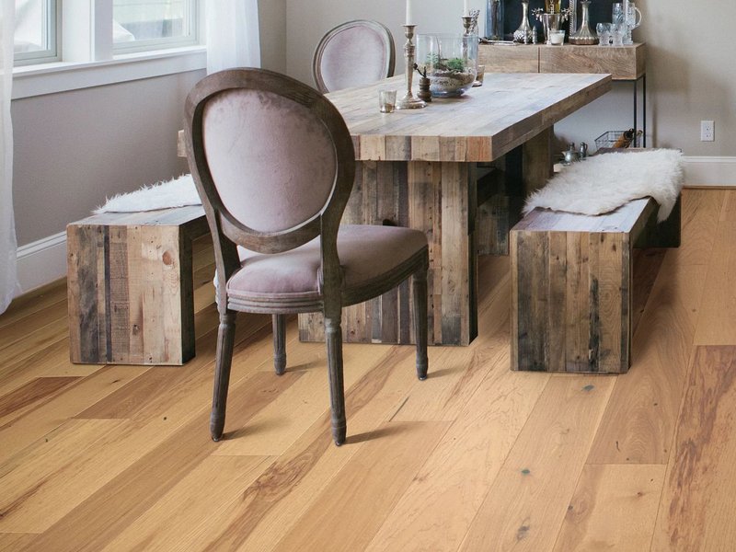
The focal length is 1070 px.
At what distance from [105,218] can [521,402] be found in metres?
1.38

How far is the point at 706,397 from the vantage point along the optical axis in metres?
2.76

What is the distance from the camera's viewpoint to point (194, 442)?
257 cm

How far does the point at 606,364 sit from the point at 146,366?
1.34m

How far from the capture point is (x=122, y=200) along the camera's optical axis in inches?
134

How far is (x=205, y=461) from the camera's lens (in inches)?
96.7

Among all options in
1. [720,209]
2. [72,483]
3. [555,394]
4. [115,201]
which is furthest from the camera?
[720,209]

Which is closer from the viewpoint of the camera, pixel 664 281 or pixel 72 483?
pixel 72 483

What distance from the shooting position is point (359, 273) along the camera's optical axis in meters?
2.56

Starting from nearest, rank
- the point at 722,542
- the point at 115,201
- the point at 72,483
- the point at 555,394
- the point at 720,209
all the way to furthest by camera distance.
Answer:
the point at 722,542
the point at 72,483
the point at 555,394
the point at 115,201
the point at 720,209

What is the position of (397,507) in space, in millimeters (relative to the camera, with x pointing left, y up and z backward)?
(-62, -476, -2195)

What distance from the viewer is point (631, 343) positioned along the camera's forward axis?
10.4ft

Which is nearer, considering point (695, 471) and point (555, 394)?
point (695, 471)

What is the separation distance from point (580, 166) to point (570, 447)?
68.9 inches

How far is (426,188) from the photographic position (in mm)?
3230

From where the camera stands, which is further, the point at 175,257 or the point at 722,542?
the point at 175,257

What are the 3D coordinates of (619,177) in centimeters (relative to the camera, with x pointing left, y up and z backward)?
(-89, 35, -375)

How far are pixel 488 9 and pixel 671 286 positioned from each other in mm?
2519

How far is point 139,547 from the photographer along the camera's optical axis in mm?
2049

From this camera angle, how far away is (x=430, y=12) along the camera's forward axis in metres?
6.18

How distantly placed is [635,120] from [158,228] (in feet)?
10.8

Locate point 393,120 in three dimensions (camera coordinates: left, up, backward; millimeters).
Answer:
(-76, 466, -3184)

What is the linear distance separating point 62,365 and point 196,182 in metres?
0.99
